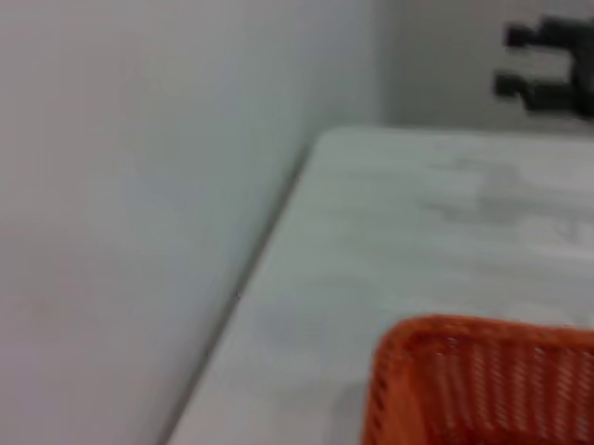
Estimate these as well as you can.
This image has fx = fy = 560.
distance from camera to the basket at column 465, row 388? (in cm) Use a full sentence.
From the lens, the basket at column 465, row 388 is about 34.4 centimetres away.

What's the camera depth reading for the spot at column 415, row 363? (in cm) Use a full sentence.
Relative to the camera, the spot at column 415, row 363 sits at a depth of 33.6 centimetres.

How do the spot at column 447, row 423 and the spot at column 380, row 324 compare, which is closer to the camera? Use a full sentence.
The spot at column 447, row 423 and the spot at column 380, row 324 differ in depth, and the closer of them is the spot at column 447, row 423.

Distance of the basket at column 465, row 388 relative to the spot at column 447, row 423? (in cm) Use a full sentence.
Between the spot at column 447, row 423 and the basket at column 465, row 388, the distance is 3.4 centimetres.

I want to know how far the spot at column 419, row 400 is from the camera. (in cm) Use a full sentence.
Judging by eye, the spot at column 419, row 400 is 35.2 centimetres from the camera.

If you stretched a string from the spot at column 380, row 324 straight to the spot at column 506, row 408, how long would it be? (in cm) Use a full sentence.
The distance from the spot at column 380, row 324 to the spot at column 506, row 408 is 12.2 centimetres.

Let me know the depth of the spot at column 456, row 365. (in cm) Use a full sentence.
The depth of the spot at column 456, row 365 is 33.4 centimetres.

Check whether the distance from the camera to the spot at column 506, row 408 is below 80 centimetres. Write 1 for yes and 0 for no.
1

